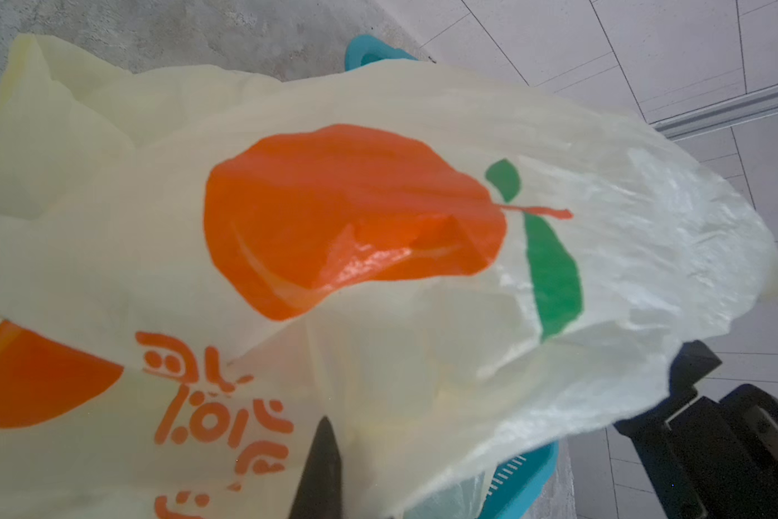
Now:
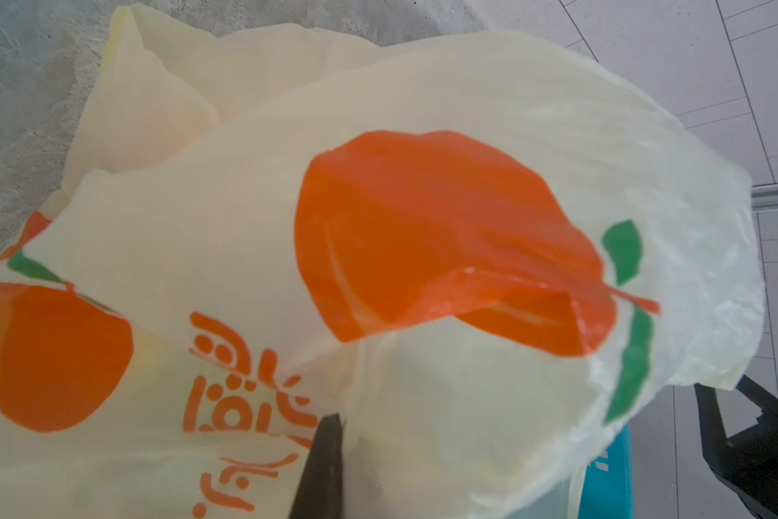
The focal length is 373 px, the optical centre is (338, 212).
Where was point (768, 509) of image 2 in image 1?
moved
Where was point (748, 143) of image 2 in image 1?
[621, 91]
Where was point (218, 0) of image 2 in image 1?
[78, 5]
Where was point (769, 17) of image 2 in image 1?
out of view
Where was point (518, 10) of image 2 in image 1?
out of view
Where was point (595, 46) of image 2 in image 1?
[483, 17]
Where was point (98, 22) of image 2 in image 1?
out of view
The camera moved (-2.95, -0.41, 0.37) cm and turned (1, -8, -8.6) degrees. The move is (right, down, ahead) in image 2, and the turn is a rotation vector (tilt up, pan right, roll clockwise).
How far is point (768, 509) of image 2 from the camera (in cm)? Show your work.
Same point in image 1: it moved, so can't triangulate
Depth ~ 22.3 cm
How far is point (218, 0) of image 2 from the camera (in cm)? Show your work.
Same point in image 1: (78, 5)
Lens distortion: small, but non-square pixels can throw off triangulation
Depth ~ 25.9 cm
